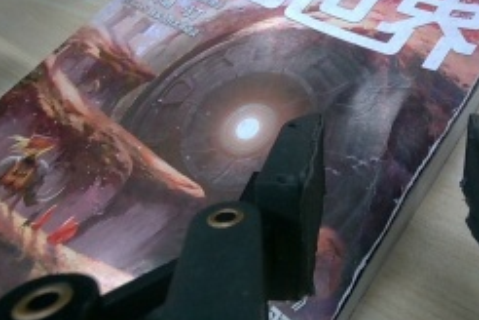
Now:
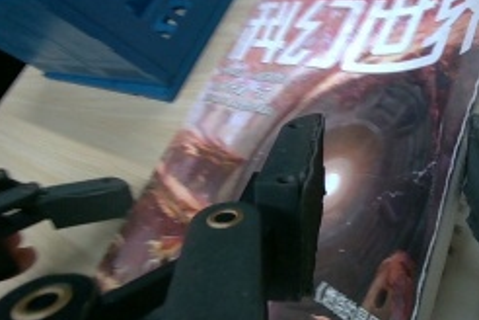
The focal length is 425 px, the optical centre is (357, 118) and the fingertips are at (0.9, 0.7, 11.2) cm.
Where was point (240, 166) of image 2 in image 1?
[147, 82]
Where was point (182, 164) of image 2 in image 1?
[77, 63]
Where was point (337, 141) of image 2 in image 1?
[265, 87]
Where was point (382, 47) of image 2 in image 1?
[333, 8]
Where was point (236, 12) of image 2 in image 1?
out of view
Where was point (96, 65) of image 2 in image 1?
out of view
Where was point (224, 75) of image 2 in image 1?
out of view
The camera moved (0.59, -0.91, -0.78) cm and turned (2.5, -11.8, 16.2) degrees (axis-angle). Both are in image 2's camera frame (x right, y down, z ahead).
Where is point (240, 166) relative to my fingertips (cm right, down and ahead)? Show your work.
Match in image 1: (147, 82)
Lens distortion: small
Corrected for the turn = (147, 82) rotated by (-2.5, 11.8, -16.2) degrees = (247, 146)
Shift in y = 146 − 166 = -20 px
Pixels from centre = 146 − 118 = 28 px
Depth = (focal length × move down − pixels from centre × move ahead) ÷ shift = (425 × (-0.91) − 28 × (-0.78)) ÷ (-20) = (-386.75 − (-21.84)) ÷ (-20) = -364.91 ÷ (-20) = 18.2 cm
Right of the camera = (x − centre x) × depth ÷ focal length = (240 − 357) × 18.2 ÷ 425 = -5.0 cm
Down from the camera = (y − centre y) × depth ÷ focal length = (166 − 118) × 18.2 ÷ 425 = 2.1 cm
Offset = (right, down, depth) − fingertips = (-5.0, 2.1, 18.2) − (0.9, 0.7, 11.2) = (-5.9, 1.4, 7.0) cm
Would the fingertips close on that exact spot? no
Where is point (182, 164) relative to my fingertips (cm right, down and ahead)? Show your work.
Match in image 1: (77, 63)
Lens distortion: small
Corrected for the turn = (77, 63) rotated by (-2.5, 11.8, -16.2) degrees = (187, 147)
Shift in y = 147 − 164 = -17 px
Pixels from centre = 147 − 118 = 29 px
Depth = (focal length × move down − pixels from centre × move ahead) ÷ shift = (425 × (-0.91) − 29 × (-0.78)) ÷ (-17) = (-386.75 − (-22.62)) ÷ (-17) = -364.13 ÷ (-17) = 21.4 cm
Right of the camera = (x − centre x) × depth ÷ focal length = (182 − 357) × 21.4 ÷ 425 = -8.8 cm
Down from the camera = (y − centre y) × depth ÷ focal length = (164 − 118) × 21.4 ÷ 425 = 2.3 cm
Offset = (right, down, depth) − fingertips = (-8.8, 2.3, 21.4) − (0.9, 0.7, 11.2) = (-9.7, 1.6, 10.2) cm
Would the fingertips close on that exact spot? no
